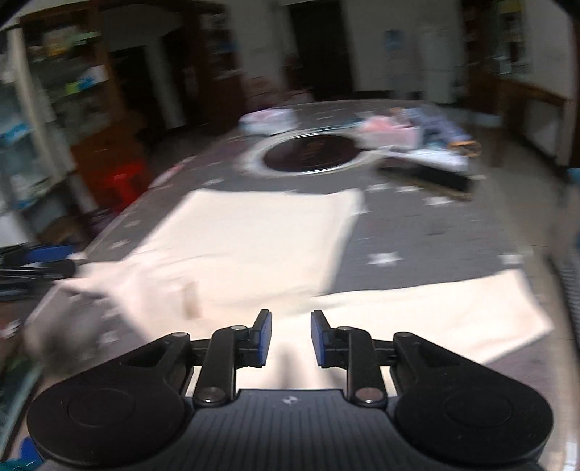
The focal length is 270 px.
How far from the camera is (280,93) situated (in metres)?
3.587

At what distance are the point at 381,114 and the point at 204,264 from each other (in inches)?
28.56

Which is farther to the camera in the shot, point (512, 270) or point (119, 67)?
point (119, 67)

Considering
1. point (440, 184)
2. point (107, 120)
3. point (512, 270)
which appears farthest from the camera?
point (107, 120)

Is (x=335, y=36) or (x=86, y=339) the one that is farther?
(x=335, y=36)

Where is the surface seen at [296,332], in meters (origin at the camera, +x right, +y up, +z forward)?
(0.005, -0.069, 0.220)

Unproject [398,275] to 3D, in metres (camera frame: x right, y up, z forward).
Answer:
(0.107, -0.024, 0.250)

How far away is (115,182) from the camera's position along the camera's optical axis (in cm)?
163.2

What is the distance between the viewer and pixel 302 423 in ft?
0.155

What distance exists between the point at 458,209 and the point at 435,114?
0.599m

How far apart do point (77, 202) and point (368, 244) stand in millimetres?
1753

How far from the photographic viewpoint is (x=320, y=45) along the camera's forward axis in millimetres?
3636

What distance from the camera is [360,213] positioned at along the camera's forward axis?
340 mm

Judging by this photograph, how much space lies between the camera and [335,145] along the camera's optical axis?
561mm

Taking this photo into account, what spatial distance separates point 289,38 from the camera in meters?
3.616

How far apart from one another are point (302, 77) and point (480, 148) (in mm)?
3209

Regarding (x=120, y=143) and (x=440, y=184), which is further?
(x=120, y=143)

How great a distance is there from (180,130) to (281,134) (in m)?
4.572

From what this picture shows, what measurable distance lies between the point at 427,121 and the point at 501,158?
7.444ft

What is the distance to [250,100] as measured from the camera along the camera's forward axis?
3780 millimetres

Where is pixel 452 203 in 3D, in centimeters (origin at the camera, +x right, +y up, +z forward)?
(22.9, 6.7, 32.4)

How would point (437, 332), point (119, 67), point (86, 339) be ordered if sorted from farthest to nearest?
point (119, 67)
point (86, 339)
point (437, 332)

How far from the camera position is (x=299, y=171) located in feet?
1.568
